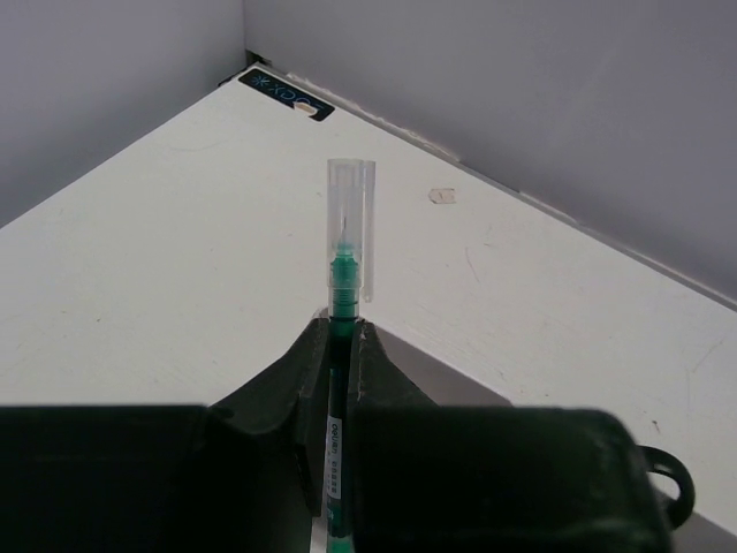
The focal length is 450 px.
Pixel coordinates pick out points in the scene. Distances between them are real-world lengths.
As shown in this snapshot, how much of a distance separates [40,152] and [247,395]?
40.7 cm

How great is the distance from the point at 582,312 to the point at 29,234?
45.8 cm

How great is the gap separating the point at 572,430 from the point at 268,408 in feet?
0.184

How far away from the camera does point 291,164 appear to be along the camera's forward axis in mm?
439

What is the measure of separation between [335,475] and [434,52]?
43.2cm

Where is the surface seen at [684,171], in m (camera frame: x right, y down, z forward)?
(0.296, -0.100, 0.407)

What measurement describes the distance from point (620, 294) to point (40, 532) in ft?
1.535

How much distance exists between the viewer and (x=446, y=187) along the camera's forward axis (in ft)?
1.506

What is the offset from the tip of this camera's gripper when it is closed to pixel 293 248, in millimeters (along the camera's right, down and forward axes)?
(-51, -44, 231)

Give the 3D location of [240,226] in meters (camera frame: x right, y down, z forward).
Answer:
(-0.102, -0.046, 0.384)

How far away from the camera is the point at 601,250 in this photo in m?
0.447

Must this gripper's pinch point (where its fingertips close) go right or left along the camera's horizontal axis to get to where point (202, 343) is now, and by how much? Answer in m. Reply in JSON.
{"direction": "left", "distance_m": 0.106}

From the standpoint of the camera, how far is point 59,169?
15.84 inches

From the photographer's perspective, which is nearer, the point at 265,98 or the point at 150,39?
the point at 150,39

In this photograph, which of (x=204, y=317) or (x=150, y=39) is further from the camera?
(x=150, y=39)

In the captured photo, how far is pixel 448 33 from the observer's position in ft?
1.399

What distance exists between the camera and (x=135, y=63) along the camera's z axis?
421mm

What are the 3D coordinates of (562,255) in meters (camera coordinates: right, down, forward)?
(0.195, -0.025, 0.433)

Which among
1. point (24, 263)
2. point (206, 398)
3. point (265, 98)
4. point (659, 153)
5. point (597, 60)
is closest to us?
point (206, 398)

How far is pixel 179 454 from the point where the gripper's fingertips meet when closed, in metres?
0.116

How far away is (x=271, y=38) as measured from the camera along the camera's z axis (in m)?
0.528

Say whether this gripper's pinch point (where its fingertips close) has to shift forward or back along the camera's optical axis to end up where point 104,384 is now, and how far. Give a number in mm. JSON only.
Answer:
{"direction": "forward", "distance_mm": 141}

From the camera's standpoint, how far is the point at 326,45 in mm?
500

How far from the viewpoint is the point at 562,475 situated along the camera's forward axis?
3.1 cm

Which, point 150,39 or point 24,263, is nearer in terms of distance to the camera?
point 24,263

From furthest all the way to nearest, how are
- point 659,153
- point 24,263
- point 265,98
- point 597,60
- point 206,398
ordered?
point 265,98 > point 659,153 > point 597,60 > point 24,263 > point 206,398

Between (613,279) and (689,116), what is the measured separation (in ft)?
0.492
